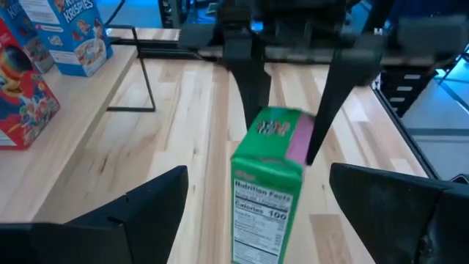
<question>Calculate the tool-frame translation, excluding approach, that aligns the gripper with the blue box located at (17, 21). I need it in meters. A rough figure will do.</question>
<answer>left: 0.27 meters; up: 0.09 meters</answer>
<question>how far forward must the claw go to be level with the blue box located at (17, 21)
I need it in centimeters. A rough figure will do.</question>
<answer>about 21 centimeters</answer>
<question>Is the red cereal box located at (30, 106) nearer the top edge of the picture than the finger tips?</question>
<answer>yes</answer>
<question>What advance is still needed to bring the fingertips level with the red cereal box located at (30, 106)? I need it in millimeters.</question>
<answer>about 141 millimeters</answer>
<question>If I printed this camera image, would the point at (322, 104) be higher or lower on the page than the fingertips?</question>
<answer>higher</answer>
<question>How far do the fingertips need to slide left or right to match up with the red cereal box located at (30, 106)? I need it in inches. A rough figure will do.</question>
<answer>left: 9 inches</answer>
